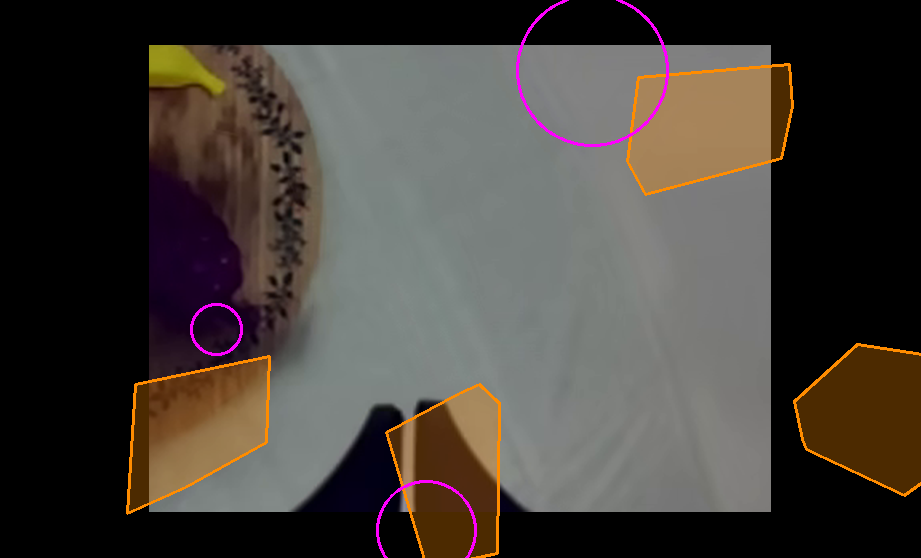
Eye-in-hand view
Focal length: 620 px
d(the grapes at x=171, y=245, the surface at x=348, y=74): 188 mm
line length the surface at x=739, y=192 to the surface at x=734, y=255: 55 mm
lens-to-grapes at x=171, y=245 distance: 300 mm
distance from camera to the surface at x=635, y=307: 548 mm
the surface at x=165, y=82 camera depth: 334 mm
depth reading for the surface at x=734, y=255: 487 mm
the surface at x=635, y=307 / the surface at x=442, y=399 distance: 214 mm
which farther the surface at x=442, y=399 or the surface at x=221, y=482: the surface at x=442, y=399
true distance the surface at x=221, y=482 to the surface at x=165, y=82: 246 mm
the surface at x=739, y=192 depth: 464 mm
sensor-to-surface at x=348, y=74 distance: 419 mm
